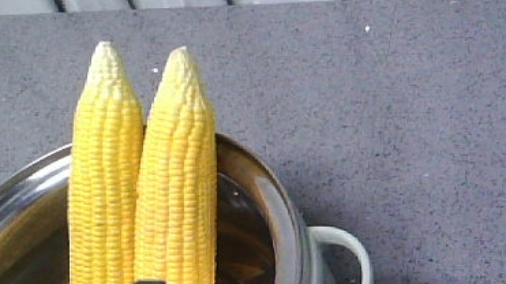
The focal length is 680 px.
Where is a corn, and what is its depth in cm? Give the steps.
Location: (107, 122)
Edges: (70, 179), (135, 183)
Span in pixels = sqrt((135 - 70)^2 + (183 - 179)^2) = 65 px
Real span: about 3.8 cm
Distance from the camera = focal length * real span / span in pixels = 680 * 3.8 / 65 = 39.8 cm
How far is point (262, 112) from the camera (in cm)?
63.4
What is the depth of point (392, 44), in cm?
66.6
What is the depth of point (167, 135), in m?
0.394
